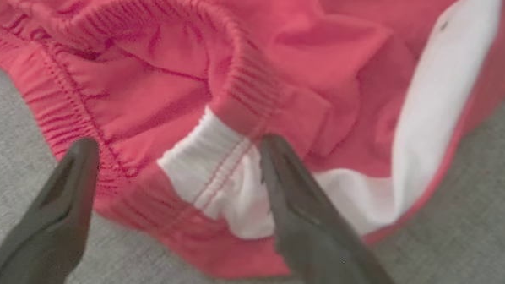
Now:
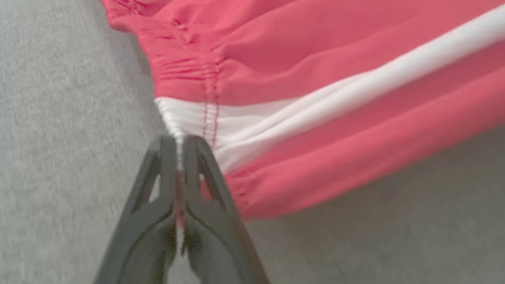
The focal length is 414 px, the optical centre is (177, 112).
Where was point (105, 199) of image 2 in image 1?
out of view
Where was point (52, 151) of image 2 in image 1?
out of view
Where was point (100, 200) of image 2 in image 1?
out of view
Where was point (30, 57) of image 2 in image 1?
out of view
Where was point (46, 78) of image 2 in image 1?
out of view
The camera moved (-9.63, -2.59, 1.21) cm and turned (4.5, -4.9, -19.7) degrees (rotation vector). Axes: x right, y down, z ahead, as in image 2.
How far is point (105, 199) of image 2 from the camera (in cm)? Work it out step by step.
Same point in image 1: out of view, so can't triangulate
Depth ~ 15.0 cm
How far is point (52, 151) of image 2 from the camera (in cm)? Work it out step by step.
Same point in image 1: out of view, so can't triangulate
Depth ~ 16.6 cm
